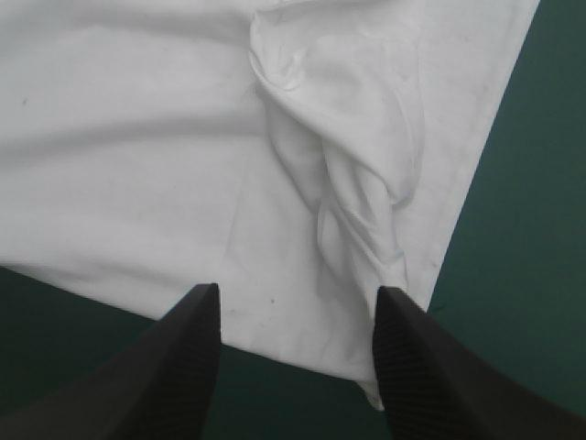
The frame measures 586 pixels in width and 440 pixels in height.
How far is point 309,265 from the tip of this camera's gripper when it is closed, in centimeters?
16.8

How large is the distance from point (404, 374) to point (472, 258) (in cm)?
19.9

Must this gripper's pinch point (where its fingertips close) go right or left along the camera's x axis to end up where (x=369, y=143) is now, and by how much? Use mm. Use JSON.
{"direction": "right", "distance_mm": 45}

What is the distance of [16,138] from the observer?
314mm

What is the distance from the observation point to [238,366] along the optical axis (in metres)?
0.30

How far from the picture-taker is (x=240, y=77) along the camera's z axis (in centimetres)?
29.0

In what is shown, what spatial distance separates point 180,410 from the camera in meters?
0.09

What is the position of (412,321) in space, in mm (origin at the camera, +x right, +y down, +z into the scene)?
(26, 26, 98)

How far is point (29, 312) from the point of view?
0.32 meters

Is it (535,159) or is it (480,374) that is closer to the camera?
(480,374)

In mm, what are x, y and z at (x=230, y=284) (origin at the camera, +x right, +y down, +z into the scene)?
(-41, 56, 298)

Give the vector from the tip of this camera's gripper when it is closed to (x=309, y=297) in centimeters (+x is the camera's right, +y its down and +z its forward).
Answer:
(1.0, 3.1, 16.8)

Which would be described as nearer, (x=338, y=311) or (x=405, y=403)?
(x=405, y=403)

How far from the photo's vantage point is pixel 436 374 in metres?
0.08

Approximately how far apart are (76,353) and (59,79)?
0.619 ft

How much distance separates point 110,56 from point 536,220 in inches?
11.34

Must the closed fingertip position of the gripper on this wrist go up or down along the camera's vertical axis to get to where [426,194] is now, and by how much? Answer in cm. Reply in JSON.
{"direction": "up", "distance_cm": 3.5}

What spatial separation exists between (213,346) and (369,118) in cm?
19.2

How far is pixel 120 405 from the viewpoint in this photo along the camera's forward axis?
6.7 centimetres

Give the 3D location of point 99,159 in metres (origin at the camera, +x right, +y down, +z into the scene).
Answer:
(-0.130, -0.027, 0.307)

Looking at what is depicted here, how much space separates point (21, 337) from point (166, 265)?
12.2 cm

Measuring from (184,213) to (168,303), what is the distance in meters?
0.06

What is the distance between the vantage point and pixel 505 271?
0.893ft

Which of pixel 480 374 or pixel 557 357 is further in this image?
pixel 557 357

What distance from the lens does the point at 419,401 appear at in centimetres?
8.5
